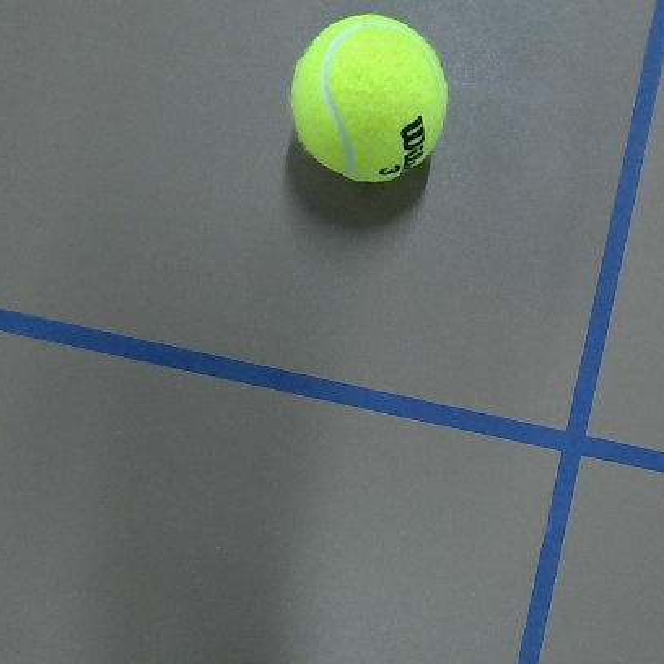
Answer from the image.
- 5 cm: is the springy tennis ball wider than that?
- yes
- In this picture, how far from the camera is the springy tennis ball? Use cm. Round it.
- The depth is 30 cm.
